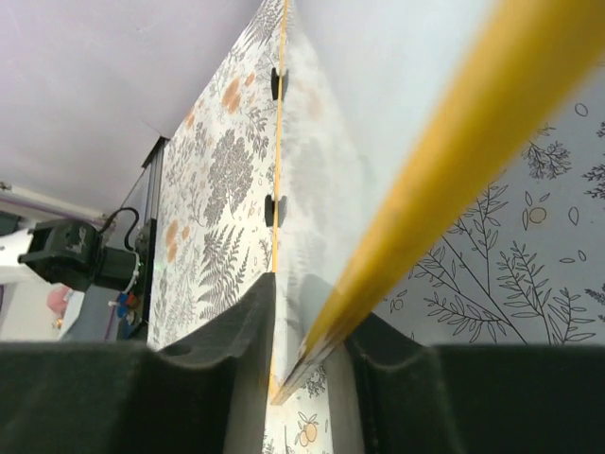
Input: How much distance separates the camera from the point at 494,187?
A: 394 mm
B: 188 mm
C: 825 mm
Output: B
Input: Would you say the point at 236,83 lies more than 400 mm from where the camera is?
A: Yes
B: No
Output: A
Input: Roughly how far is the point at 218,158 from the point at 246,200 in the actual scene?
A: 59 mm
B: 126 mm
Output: B
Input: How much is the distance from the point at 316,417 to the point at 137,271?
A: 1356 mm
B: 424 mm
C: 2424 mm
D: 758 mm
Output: B
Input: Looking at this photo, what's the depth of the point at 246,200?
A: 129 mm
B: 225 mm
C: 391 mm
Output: C
